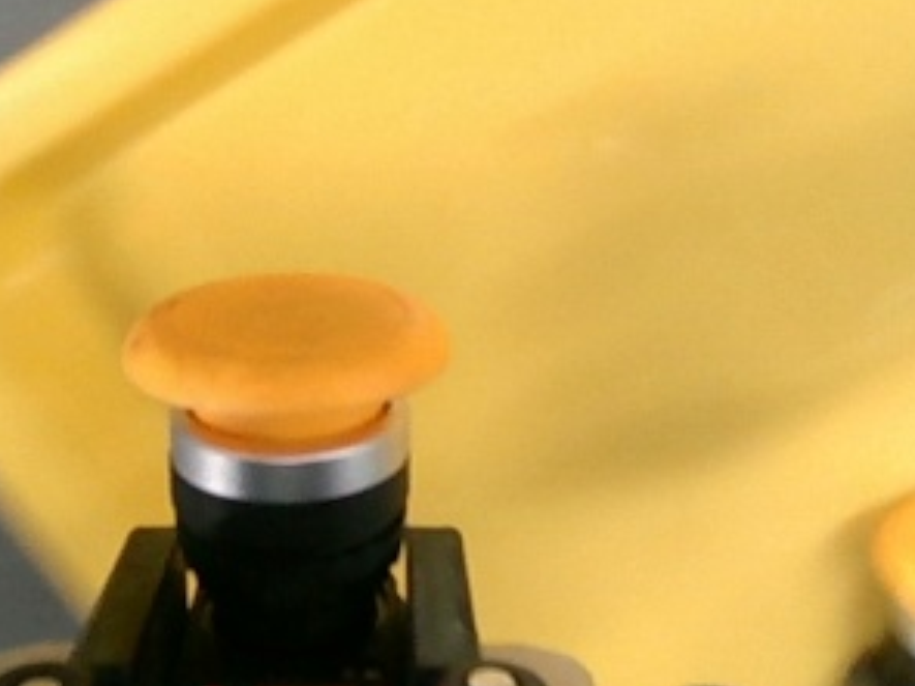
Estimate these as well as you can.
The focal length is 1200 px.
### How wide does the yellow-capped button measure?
3.8 cm

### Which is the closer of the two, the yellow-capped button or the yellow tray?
the yellow-capped button

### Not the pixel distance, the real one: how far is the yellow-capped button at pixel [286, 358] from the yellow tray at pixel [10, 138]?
8.7 cm

